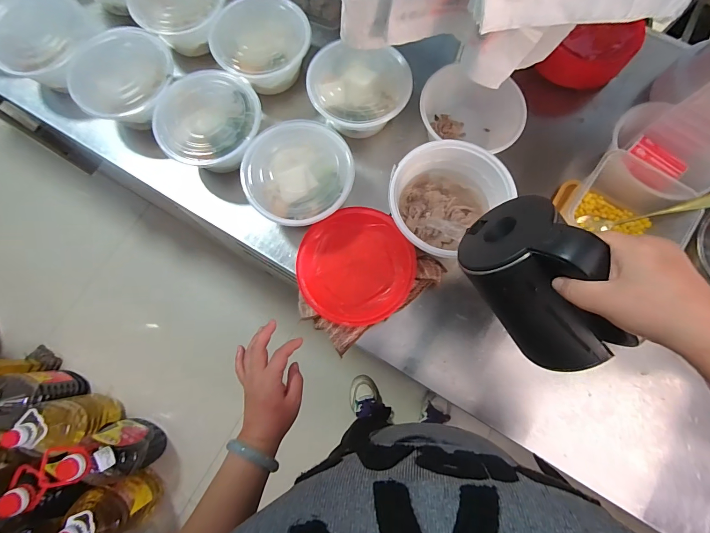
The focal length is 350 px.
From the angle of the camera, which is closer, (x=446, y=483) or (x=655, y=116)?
(x=446, y=483)

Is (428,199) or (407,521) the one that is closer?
(407,521)

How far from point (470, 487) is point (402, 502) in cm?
4.7

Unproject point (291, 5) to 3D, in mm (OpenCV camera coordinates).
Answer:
(-104, -430, 571)

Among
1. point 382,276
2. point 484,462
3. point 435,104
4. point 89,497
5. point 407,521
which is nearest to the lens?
point 407,521

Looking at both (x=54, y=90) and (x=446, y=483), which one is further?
(x=54, y=90)

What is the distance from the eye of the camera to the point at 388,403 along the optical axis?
1.32 m

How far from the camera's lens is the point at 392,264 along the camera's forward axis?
21.16 inches

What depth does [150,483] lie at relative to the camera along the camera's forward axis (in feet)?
4.01

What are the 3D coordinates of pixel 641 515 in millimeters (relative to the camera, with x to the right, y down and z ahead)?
(398, 346, 481)

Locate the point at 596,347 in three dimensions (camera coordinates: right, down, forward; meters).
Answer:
(0.252, 0.085, 0.361)

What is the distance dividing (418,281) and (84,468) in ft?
3.83

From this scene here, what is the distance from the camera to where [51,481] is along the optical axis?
1027mm

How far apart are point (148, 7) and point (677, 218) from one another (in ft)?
3.04

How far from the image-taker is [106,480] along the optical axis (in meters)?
1.09

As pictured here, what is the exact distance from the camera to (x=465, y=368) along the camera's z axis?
54.5 centimetres

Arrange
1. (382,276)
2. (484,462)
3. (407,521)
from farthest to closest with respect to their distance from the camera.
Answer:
1. (382,276)
2. (484,462)
3. (407,521)

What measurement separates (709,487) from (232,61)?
979 millimetres

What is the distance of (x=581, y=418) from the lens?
511 millimetres

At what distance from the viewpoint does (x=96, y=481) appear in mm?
1065

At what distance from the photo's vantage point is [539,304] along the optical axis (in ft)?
1.13

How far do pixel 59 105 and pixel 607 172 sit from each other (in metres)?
1.00

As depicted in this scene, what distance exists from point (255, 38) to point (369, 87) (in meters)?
0.23
